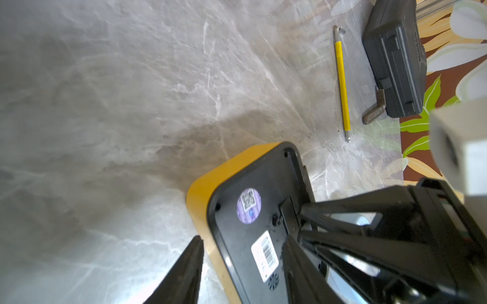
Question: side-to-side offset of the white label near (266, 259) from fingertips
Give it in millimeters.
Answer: 18 millimeters right

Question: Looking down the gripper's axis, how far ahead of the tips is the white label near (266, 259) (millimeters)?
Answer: 19 millimeters

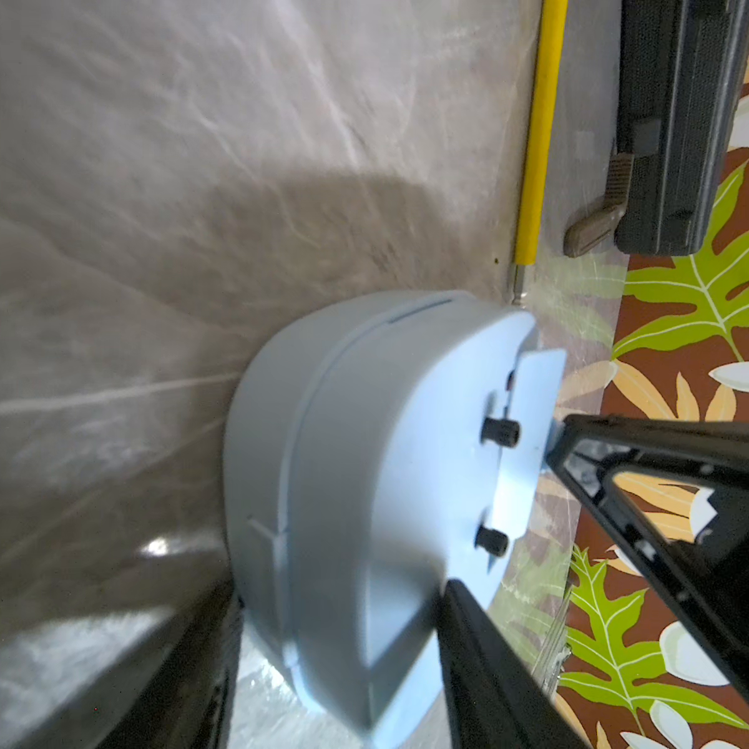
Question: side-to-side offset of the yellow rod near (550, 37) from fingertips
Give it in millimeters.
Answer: 88 millimeters right

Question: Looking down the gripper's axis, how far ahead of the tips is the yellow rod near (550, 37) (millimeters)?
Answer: 151 millimeters

